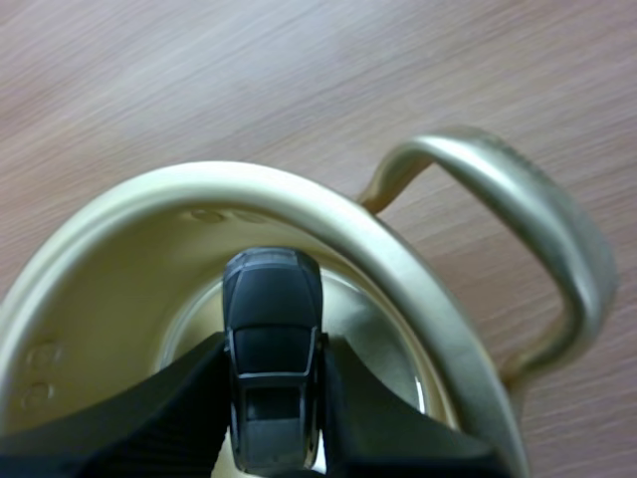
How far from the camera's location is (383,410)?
2.60 inches

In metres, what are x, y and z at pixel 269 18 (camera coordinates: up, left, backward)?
(0.110, 0.025, -0.188)

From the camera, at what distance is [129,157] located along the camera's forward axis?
0.677 feet

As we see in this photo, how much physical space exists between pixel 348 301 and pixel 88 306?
3.82 inches

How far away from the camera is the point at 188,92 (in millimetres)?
199

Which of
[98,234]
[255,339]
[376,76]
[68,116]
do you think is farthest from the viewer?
[68,116]

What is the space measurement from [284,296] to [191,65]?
0.520 ft

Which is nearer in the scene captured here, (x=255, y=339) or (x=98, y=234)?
(x=255, y=339)

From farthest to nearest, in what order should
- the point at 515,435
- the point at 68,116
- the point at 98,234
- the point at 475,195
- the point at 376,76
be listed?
the point at 68,116 → the point at 376,76 → the point at 475,195 → the point at 98,234 → the point at 515,435

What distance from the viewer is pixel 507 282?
139 millimetres

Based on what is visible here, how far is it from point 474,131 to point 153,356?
0.167m

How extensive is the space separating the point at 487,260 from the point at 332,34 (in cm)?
12.1

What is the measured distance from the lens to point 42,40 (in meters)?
0.244

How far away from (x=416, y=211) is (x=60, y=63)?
0.236 metres

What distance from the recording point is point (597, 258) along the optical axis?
0.131 m

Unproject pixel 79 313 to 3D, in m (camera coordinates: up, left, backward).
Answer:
(-0.025, 0.087, -0.137)

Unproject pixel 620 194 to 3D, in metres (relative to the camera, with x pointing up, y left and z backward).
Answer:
(0.017, -0.103, -0.131)

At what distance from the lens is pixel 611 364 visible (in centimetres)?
12.6

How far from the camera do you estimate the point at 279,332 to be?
0.098m

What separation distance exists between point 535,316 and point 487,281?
0.020m

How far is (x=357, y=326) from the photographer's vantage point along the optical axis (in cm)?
15.4

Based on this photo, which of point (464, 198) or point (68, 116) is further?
point (68, 116)

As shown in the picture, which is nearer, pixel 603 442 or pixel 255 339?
pixel 255 339
